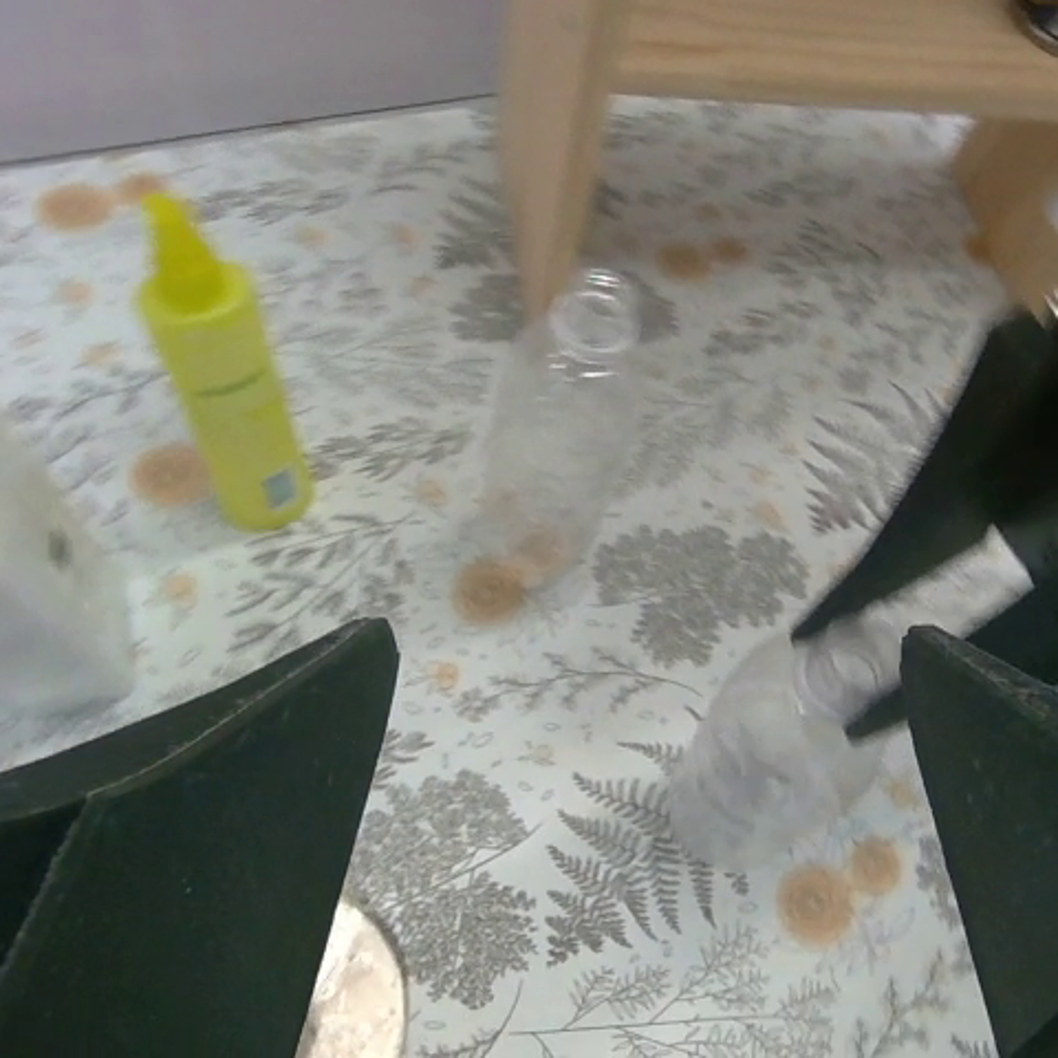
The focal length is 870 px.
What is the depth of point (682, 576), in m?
0.51
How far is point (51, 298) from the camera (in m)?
0.50
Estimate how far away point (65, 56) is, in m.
0.51
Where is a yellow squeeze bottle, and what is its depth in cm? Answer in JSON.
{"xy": [197, 307], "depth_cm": 32.3}
